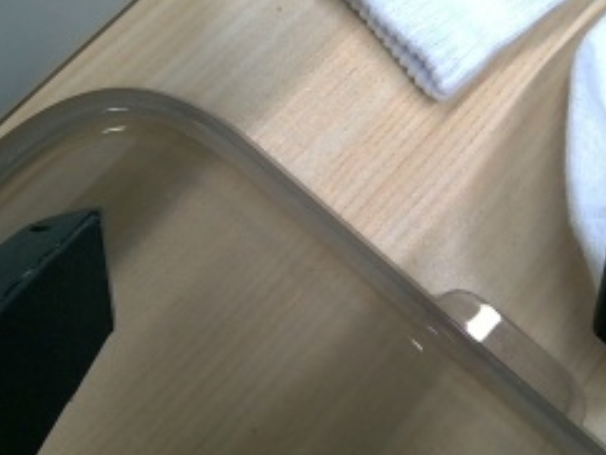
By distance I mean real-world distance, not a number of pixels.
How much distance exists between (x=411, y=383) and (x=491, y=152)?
0.207 ft

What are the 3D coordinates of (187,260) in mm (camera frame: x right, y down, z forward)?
(-26, 8, 125)

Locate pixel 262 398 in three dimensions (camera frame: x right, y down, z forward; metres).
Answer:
(-0.009, 0.038, 0.121)

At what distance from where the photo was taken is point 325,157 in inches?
5.35

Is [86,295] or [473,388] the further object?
[473,388]

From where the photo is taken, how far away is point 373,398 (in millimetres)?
123

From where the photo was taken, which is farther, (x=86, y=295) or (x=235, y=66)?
(x=235, y=66)

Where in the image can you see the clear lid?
(199, 360)

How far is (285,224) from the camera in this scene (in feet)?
0.426

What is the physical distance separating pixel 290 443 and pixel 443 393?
0.122 feet

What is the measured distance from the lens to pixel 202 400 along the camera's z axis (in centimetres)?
11.9

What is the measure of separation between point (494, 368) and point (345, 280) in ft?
0.135

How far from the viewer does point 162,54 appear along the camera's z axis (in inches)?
5.38

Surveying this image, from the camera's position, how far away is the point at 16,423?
67 millimetres

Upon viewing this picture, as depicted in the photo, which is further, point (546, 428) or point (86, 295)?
point (546, 428)

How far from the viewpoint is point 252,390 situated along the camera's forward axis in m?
0.121

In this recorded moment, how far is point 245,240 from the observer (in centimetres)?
12.8
